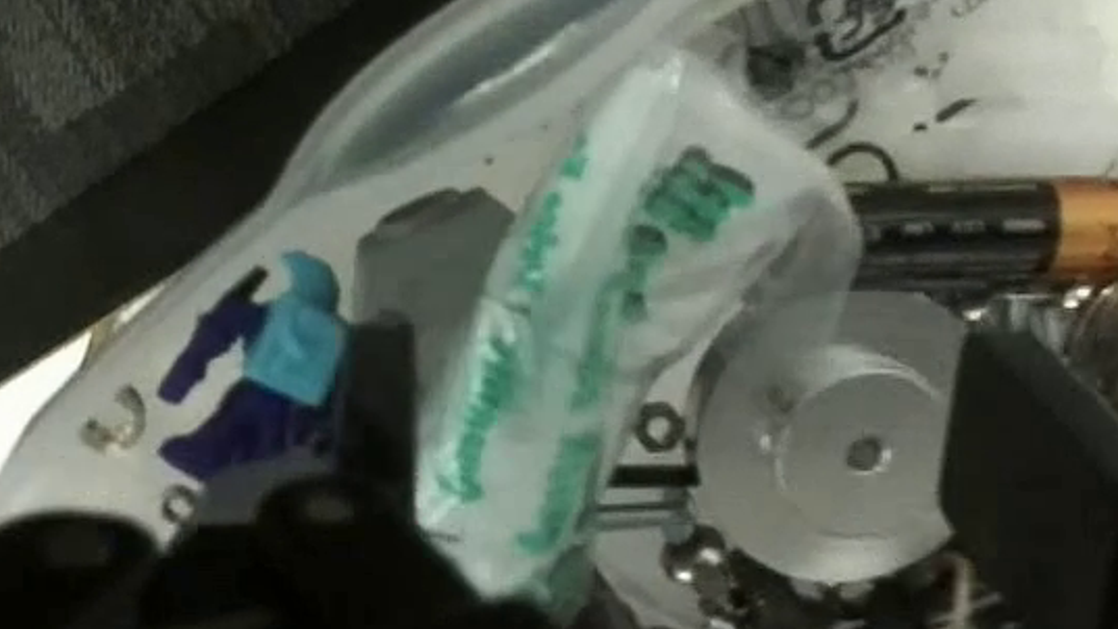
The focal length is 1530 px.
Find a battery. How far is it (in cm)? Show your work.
Position in the image: (975, 234)
Endpoints: (1005, 180), (1007, 284)
Size in the image = √((1007 − 1005)² + (284 − 180)²) = 104 px
True size ≈ 1.4 cm
Distance = focal length × true size / size in the image = 1530 × 1.4 / 104 = 20.6 cm
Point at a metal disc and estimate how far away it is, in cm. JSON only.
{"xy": [819, 396], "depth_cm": 20.6}
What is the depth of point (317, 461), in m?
0.21
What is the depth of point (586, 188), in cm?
17.3
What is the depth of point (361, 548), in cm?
11.6
